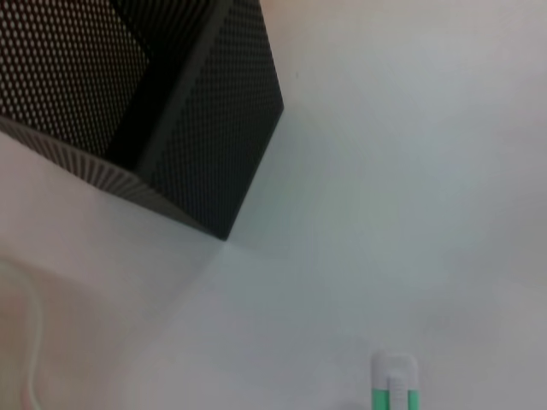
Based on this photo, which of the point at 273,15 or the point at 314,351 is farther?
the point at 273,15

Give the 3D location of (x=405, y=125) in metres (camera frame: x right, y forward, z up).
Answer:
(0.063, 0.238, 0.037)

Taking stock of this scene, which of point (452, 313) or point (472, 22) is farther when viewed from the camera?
point (472, 22)

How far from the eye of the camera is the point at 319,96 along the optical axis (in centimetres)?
24.6

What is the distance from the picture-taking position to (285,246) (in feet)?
0.763

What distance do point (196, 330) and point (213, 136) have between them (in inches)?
3.82

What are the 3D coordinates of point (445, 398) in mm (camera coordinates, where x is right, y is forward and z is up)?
(71, 211, -77)

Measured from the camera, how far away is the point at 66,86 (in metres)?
0.203

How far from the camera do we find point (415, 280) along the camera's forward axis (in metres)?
0.222

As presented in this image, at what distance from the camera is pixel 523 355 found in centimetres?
21.0

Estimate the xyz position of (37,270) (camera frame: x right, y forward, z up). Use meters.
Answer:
(-0.108, 0.245, -0.030)

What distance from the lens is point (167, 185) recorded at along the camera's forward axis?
0.508 feet

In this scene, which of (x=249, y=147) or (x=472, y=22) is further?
(x=472, y=22)

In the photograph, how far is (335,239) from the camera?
230 mm

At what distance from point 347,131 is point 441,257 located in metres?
0.070

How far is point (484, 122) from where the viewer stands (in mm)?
233

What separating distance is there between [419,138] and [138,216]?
0.134 m

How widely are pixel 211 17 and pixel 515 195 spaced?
0.154 metres

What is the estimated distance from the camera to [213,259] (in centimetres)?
23.6

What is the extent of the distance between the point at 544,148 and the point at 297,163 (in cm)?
10.7

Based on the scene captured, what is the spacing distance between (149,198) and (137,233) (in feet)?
0.215
